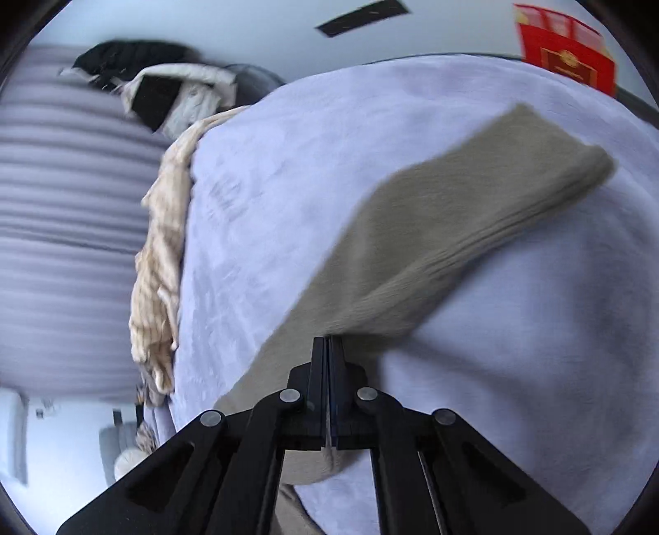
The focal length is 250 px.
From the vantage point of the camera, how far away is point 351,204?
188 millimetres

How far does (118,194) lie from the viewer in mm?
1225

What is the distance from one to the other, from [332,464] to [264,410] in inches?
6.29

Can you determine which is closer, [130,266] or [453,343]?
[453,343]

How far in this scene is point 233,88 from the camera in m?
1.138

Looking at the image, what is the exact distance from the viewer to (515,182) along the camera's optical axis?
0.099m

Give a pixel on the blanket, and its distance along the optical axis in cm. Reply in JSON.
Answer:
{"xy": [288, 164], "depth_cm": 24.9}

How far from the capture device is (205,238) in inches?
14.60

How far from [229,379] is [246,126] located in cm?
38.5

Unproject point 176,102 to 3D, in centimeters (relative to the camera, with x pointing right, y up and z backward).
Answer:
(-89.4, 108.7, -106.1)

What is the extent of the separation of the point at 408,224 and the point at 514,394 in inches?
4.62

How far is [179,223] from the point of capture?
0.486m

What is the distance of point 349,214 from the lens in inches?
7.43

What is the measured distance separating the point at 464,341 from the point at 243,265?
0.231 meters

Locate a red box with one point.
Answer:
(564,54)

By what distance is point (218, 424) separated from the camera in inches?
2.44

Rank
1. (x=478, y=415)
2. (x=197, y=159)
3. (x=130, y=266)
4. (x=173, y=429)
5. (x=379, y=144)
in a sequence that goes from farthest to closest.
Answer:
1. (x=130, y=266)
2. (x=173, y=429)
3. (x=197, y=159)
4. (x=379, y=144)
5. (x=478, y=415)

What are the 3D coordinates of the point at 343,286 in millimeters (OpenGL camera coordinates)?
(13, -3, -160)

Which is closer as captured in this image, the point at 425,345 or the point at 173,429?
the point at 425,345
